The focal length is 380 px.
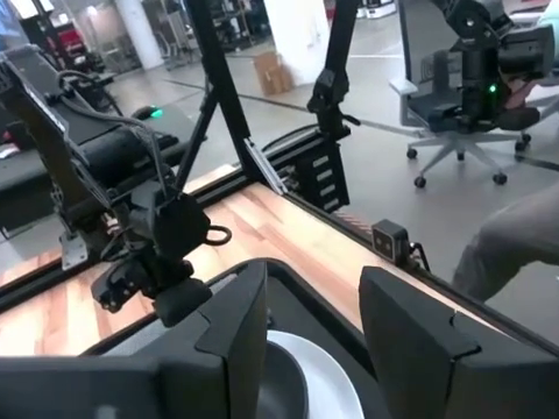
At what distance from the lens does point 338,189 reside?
37.20 inches

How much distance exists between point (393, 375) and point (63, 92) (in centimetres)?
43.5

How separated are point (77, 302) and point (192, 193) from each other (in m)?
0.319

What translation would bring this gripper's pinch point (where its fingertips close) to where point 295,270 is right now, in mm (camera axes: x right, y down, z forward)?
(13, 71, 455)

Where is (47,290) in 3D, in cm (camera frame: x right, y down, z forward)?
(-44.0, 15.3, 70.5)

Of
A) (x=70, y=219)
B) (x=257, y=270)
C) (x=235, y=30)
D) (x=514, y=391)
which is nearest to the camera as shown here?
(x=514, y=391)

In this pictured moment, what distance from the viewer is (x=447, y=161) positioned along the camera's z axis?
184.1cm

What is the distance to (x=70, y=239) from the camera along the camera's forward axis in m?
0.793

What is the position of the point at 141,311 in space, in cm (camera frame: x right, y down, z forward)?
(-21.6, 15.9, 58.5)

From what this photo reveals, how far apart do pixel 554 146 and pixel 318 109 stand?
142.5 centimetres

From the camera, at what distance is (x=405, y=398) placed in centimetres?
7.6

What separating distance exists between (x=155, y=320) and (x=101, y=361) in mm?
574

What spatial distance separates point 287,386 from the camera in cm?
35.1

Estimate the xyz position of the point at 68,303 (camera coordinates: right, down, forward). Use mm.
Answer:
(-372, 165, 656)

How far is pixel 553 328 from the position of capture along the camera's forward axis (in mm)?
1080

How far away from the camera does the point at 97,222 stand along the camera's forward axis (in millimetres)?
755

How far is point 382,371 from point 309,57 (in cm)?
400.9

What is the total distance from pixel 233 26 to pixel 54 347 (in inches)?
195.51

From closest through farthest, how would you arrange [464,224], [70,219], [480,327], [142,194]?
[480,327] → [142,194] → [70,219] → [464,224]

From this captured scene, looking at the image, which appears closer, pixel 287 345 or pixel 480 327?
pixel 480 327

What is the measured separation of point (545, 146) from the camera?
5.673ft

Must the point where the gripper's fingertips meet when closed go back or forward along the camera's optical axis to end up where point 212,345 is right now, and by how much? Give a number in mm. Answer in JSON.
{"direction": "back", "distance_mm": 48}

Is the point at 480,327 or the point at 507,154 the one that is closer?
the point at 480,327

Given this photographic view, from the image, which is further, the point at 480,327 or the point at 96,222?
the point at 96,222

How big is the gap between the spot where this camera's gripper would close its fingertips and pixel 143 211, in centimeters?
28.8

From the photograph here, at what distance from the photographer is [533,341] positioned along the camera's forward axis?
0.358 metres

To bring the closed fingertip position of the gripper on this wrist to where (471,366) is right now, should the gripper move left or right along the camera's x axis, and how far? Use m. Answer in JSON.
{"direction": "right", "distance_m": 0.018}
